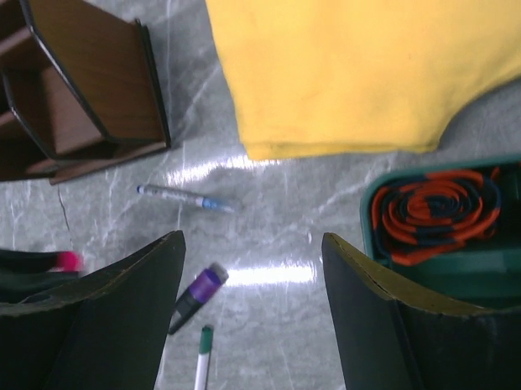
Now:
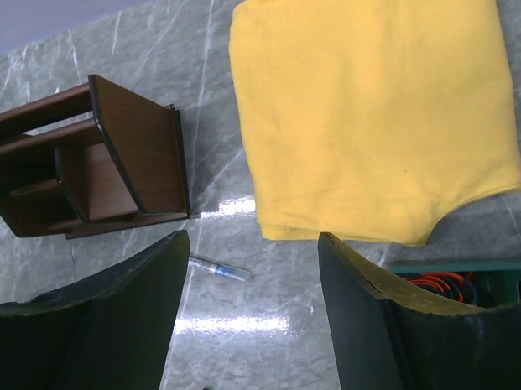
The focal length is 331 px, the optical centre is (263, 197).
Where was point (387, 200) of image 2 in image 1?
[387, 95]
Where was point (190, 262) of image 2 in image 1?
[176, 197]
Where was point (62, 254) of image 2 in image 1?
[52, 202]
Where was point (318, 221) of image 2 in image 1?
[308, 131]
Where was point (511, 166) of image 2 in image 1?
out of view
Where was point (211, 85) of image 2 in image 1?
out of view
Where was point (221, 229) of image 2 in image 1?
[206, 157]
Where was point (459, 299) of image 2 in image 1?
[477, 207]
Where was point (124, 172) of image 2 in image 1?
[76, 90]
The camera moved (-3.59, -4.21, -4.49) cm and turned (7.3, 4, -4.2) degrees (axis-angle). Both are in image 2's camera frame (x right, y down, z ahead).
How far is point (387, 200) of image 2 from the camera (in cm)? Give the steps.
Same point in image 1: (387, 95)
Lens distortion: small
Corrected for the turn = (387, 95) rotated by (-7.3, -4, 4.2) degrees = (363, 149)
Disparity in y = 149 - 200 = -51 px
Pixels from centre = 149 - 197 = -48 px
Depth = (focal length × move down - pixels from centre × move ahead) / disparity = (331 × (-4.21) - (-48) × (-4.49)) / (-51) = (-1393.51 - 215.52) / (-51) = -1609.03 / (-51) = 31.5 cm
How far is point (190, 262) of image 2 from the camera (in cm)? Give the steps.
Same point in image 1: (176, 197)
Lens distortion: small
Corrected for the turn = (176, 197) rotated by (-7.3, -4, 4.2) degrees = (149, 232)
Disparity in x = 149 - 190 = -41 px
Pixels from centre = 149 - 263 = -114 px
Depth = (focal length × move right - pixels from centre × move ahead) / disparity = (331 × (-3.59) - (-114) × (-4.49)) / (-41) = (-1188.29 - 511.86) / (-41) = -1700.15 / (-41) = 41.5 cm
